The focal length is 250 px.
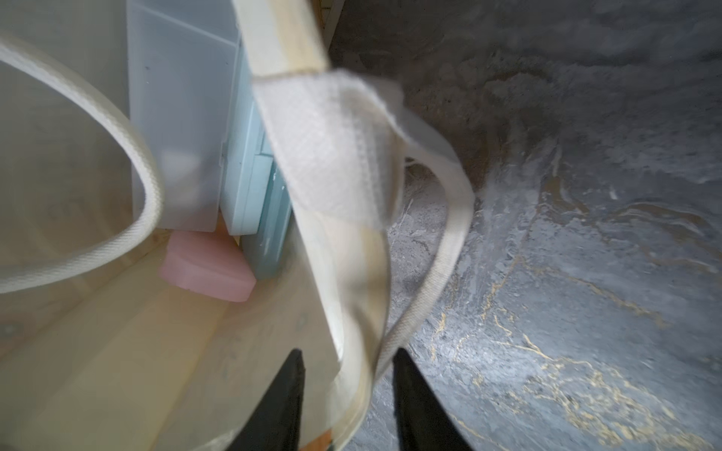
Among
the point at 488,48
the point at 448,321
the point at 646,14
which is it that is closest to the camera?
the point at 646,14

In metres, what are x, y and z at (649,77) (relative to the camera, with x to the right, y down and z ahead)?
(0.162, -0.073, 0.137)

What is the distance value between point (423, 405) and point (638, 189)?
0.173m

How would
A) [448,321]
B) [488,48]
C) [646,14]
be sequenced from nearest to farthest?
1. [646,14]
2. [488,48]
3. [448,321]

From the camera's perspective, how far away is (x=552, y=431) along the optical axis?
0.175 metres

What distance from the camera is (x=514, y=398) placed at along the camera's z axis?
0.621 ft

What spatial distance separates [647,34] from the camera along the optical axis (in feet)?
0.447

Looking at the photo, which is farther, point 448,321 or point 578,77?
point 448,321

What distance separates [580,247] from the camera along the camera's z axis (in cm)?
16.0

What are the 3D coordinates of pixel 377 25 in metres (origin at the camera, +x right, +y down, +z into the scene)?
(0.026, -0.181, 0.249)

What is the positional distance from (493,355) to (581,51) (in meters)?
0.202

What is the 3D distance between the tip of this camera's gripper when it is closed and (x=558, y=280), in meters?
0.157

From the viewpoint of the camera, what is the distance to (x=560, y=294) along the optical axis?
168mm

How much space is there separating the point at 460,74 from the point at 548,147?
8.4 cm

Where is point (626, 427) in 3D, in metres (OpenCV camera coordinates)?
(0.165, 0.115, 0.151)

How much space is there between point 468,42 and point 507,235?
14.1 cm

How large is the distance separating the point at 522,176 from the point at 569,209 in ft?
0.110

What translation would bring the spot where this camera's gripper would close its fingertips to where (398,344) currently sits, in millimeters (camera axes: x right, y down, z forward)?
(24, 9, 36)

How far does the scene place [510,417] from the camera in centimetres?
19.2

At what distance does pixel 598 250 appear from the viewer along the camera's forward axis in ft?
0.506

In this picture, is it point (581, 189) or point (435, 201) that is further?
point (435, 201)

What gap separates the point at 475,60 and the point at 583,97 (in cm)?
7.6

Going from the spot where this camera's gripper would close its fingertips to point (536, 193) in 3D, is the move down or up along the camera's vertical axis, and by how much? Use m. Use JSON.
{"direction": "up", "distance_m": 0.069}

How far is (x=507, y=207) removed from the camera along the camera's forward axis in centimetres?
18.5

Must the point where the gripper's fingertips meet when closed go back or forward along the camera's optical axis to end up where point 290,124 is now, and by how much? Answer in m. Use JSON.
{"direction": "back", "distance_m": 0.040}

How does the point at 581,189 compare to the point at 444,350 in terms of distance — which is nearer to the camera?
the point at 581,189

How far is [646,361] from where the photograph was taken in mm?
144
